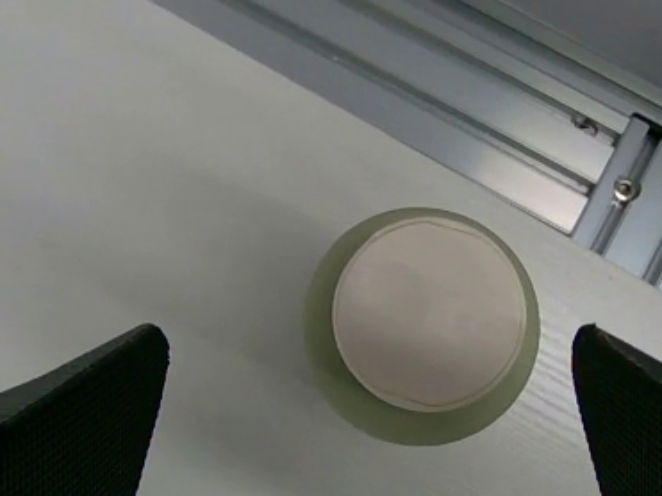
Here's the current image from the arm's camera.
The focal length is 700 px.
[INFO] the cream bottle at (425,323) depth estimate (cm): 16.1
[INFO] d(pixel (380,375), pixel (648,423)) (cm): 6.4
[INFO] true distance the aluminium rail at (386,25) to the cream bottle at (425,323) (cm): 24.2
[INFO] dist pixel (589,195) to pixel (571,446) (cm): 12.2
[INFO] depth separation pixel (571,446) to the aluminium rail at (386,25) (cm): 6.0
